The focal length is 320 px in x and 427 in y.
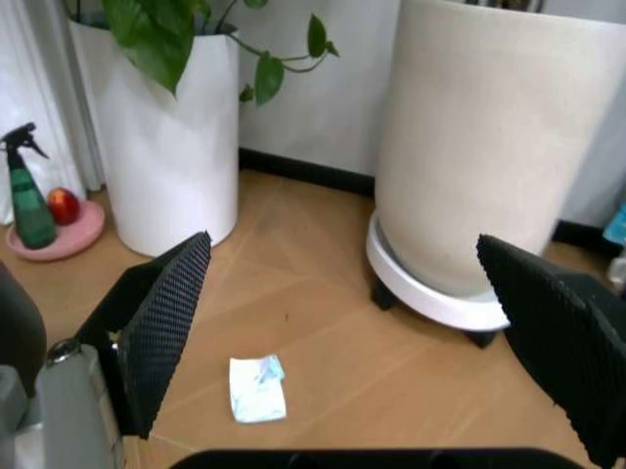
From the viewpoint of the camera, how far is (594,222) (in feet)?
3.449

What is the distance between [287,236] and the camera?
0.971 m

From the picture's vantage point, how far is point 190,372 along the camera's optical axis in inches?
24.69

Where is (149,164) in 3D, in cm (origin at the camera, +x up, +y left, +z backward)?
(12.7, 37.4, -73.3)

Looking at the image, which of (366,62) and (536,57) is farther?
(366,62)

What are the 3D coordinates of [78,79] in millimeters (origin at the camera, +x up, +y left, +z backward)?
(349, 683, -926)

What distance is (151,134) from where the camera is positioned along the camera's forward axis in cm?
70.5

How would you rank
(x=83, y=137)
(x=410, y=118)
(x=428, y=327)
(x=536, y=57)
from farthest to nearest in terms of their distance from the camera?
(x=83, y=137) > (x=428, y=327) > (x=410, y=118) > (x=536, y=57)

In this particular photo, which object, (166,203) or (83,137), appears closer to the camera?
(166,203)

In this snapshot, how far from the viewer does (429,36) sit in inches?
21.83

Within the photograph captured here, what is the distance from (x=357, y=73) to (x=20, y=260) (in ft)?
3.401

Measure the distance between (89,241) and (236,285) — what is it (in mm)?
413

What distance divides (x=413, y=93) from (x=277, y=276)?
1.534 ft

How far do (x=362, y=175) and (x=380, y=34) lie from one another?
359 mm

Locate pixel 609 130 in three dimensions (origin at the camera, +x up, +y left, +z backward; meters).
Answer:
(0.242, -0.900, -0.948)

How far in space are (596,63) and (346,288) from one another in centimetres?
57.5

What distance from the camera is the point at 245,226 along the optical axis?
99.2cm

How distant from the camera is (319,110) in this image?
3.733ft

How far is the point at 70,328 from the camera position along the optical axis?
2.193 ft

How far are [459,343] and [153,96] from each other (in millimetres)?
799

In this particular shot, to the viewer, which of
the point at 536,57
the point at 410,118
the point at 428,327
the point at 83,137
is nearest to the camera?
the point at 536,57

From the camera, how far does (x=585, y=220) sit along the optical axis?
105.7 centimetres

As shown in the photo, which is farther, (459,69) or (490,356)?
(490,356)
